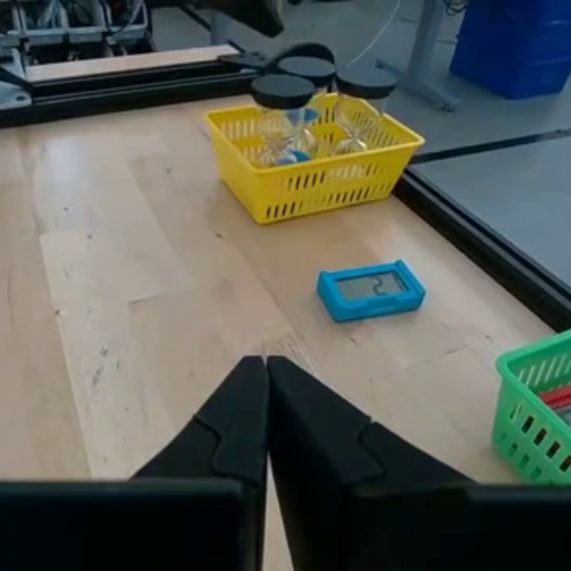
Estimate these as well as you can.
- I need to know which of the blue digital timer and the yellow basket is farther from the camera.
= yellow basket
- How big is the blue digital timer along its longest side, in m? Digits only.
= 0.067
